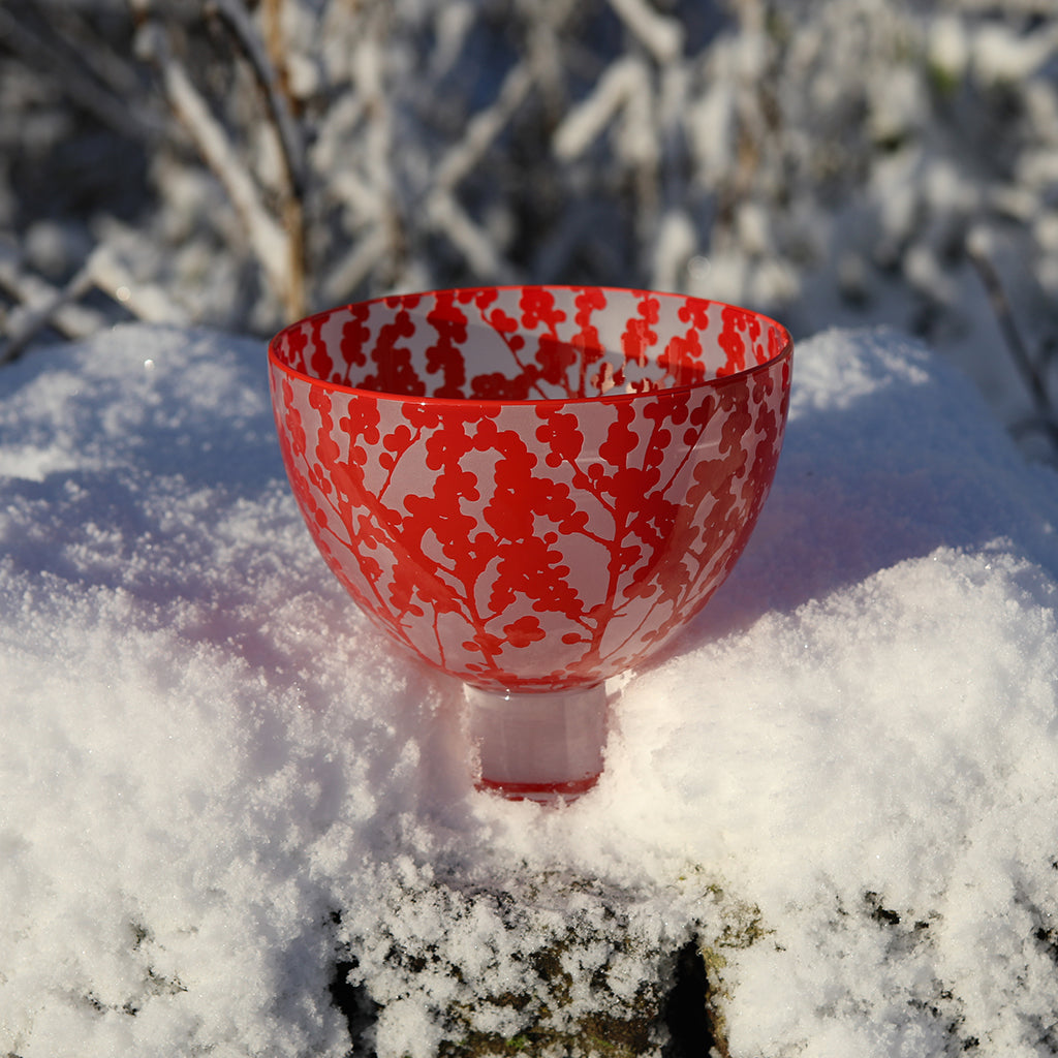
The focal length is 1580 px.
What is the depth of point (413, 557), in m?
0.420
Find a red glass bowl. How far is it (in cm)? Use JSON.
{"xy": [531, 477], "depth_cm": 40.2}
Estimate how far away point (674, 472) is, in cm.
41.1
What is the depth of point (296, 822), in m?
0.442
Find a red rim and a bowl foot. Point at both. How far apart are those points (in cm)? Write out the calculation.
Red rim: at (530, 402), depth ≈ 39.6 cm
Bowl foot: at (538, 741), depth ≈ 47.2 cm
Difference across the image ≈ 9.5 cm
Depth difference = 47.2 − 39.6 = 7.6 cm
Distance = √(difference across the image² + depth difference²) = √(9.5² + 7.6²) = 12.2 cm
